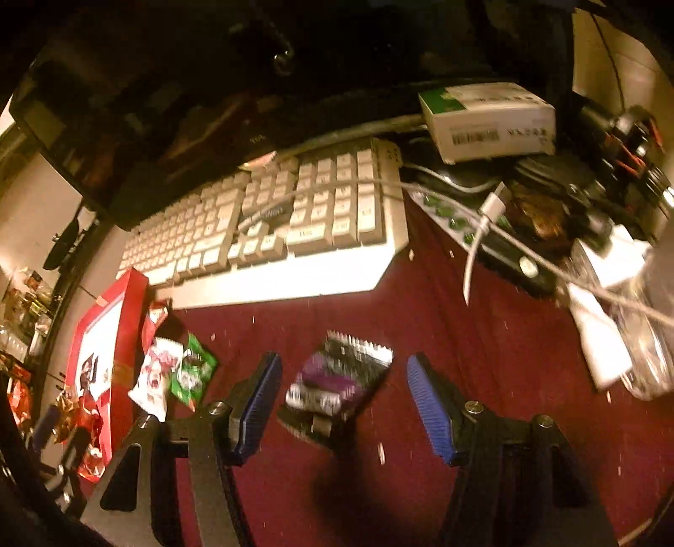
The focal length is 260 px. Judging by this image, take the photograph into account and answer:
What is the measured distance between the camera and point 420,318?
147 millimetres

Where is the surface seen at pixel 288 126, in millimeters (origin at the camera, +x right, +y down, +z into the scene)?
(-59, -174, 234)

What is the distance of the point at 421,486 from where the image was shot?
0.101m

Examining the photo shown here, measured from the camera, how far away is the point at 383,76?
0.589 ft

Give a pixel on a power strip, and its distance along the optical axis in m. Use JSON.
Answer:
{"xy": [464, 227], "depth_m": 0.166}

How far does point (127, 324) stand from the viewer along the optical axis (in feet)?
0.674

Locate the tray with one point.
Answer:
[114, 328]

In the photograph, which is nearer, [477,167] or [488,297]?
[488,297]

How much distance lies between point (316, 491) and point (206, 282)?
0.211 m

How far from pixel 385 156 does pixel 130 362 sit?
0.319m

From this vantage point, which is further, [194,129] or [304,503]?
[194,129]

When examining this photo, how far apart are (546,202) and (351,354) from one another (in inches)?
6.92

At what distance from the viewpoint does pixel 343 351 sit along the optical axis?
149 millimetres

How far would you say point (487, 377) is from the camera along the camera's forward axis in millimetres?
117

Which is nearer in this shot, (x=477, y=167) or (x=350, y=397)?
(x=350, y=397)

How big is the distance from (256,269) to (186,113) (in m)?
0.204

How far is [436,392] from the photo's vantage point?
84mm

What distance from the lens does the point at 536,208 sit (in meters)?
0.142

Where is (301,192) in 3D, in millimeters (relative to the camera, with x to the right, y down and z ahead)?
(-36, -83, 210)

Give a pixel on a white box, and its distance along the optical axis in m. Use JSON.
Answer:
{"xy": [489, 122], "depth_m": 0.132}
